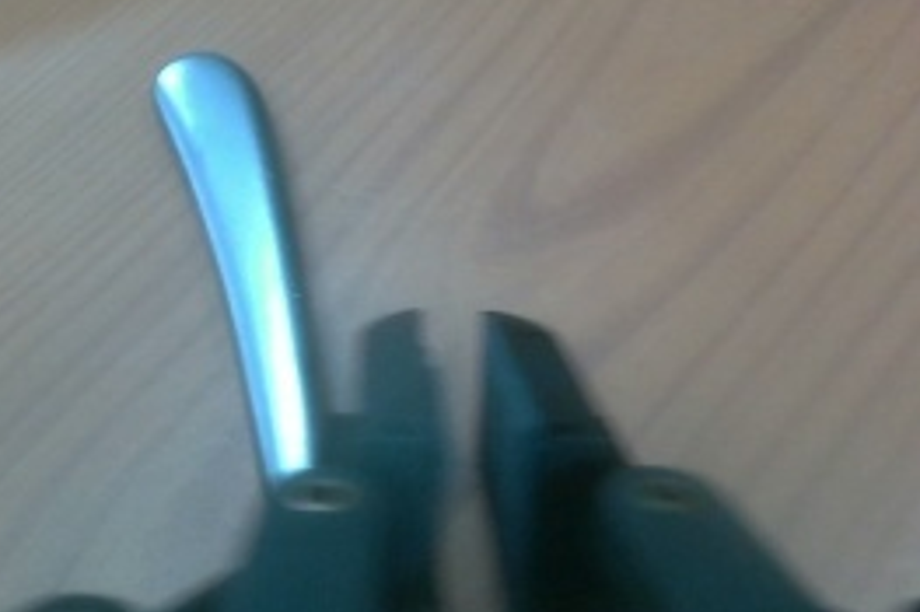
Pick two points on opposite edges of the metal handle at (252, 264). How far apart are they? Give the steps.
Actual span ~ 1.3 cm
Endpoints: (221, 273), (295, 252)
Span in pixels = sqrt((295 - 221)**2 + (273 - 252)**2) = 77 px
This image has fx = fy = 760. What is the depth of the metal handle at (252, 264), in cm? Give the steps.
Distance from the camera = focal length * actual span / span in pixels = 760 * 1.3 / 77 = 12.8 cm
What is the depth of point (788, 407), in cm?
12.0
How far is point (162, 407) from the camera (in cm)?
11.8
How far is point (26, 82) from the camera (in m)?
0.140
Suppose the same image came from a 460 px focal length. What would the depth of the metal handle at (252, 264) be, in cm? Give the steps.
Distance from the camera = focal length * actual span / span in pixels = 460 * 1.3 / 77 = 7.8 cm
